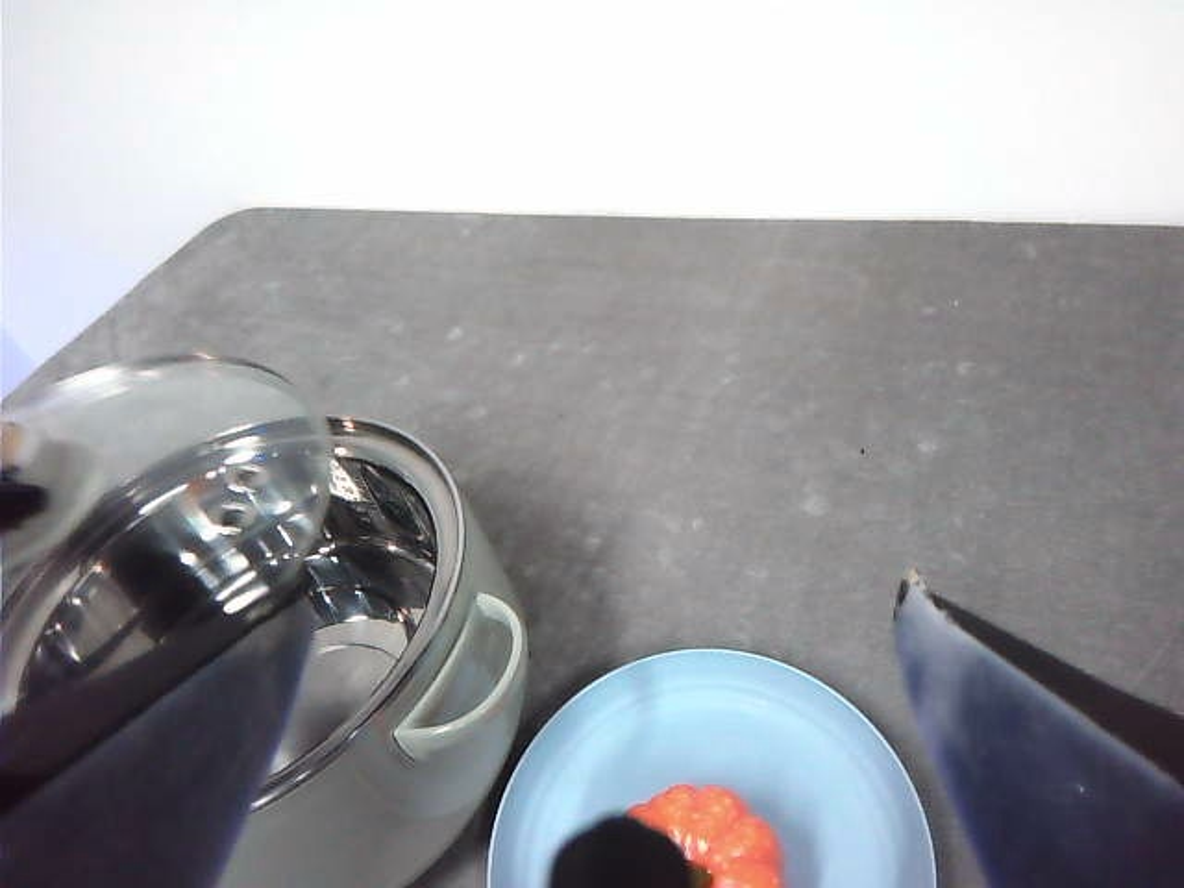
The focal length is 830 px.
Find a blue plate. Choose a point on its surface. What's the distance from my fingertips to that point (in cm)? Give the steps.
Where the fingertips would meet: at (606, 602), depth ≈ 13.4 cm
Blue plate: at (733, 720), depth ≈ 43.6 cm
Forward = object depth - fingertip depth = 43.6 - 13.4 = 30.2 cm
Right of the fingertips ≈ 6.6 cm
Down from the fingertips ≈ 12.0 cm
Distance = √(forward² + right² + down²) = √(30.2² + 6.6² + 12.0²) = 33.2 cm
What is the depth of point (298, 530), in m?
0.487
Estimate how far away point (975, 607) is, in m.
0.459
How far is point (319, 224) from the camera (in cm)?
94.8
